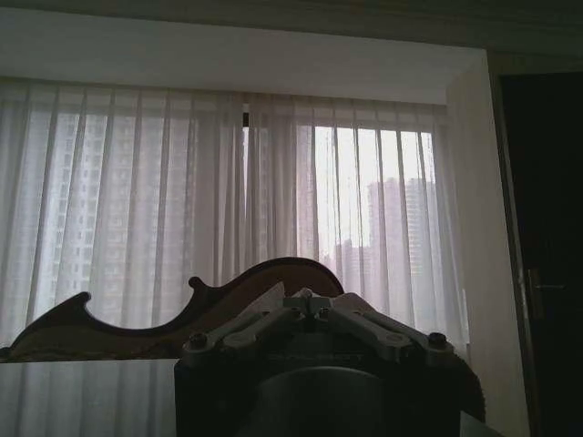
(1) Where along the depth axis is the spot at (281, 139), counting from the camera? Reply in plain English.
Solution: I'd estimate 9 feet.
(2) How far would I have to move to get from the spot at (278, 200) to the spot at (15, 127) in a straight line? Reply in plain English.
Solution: They're about 6 feet apart.
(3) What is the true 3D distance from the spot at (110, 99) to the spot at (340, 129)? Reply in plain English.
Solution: Approximately 6 feet.
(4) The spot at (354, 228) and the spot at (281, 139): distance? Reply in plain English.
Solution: That's roughly 3 feet.
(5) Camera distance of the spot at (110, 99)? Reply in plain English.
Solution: Around 8 feet.
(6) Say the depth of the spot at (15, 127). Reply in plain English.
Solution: It's roughly 8 feet from the lens.
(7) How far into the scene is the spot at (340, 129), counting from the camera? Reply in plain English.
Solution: About 9 feet from the camera.
